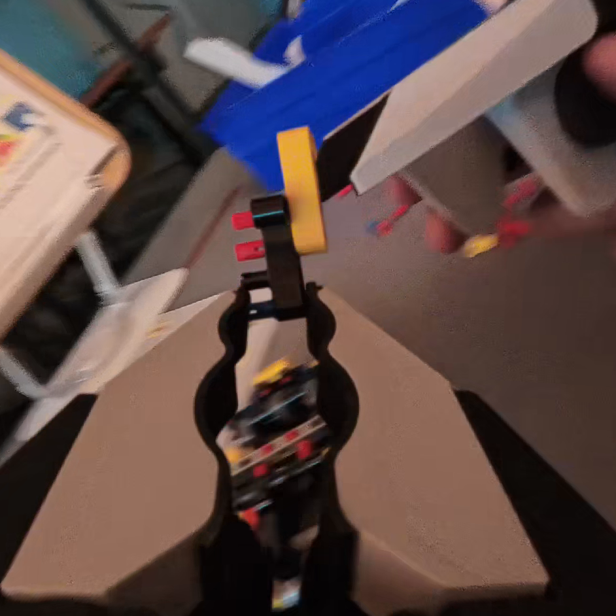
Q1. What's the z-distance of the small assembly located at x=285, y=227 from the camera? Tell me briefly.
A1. Approximately 131 mm.

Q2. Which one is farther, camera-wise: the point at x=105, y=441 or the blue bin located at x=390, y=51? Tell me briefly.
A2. I'd go with the blue bin located at x=390, y=51.

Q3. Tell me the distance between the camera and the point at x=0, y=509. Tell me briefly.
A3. I'd estimate 69 mm.

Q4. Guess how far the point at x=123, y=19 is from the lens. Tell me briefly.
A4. About 4465 mm from the camera.

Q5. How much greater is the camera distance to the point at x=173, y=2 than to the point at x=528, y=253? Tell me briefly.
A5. Close to 4630 mm.

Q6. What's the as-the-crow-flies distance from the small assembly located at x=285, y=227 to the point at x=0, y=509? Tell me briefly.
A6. My estimate is 86 mm.

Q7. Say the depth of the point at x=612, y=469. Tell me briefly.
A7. Looks like 193 mm.

